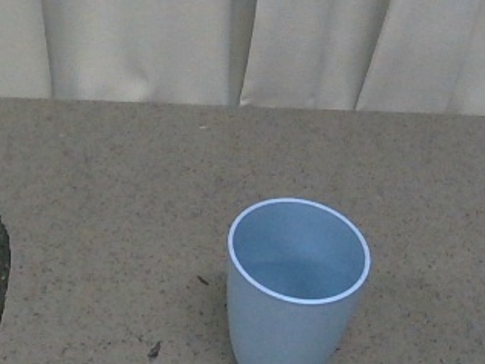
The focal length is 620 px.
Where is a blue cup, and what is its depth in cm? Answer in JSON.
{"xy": [299, 255], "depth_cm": 39.5}
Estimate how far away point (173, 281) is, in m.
0.45
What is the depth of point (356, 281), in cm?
34.8
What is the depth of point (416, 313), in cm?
44.4
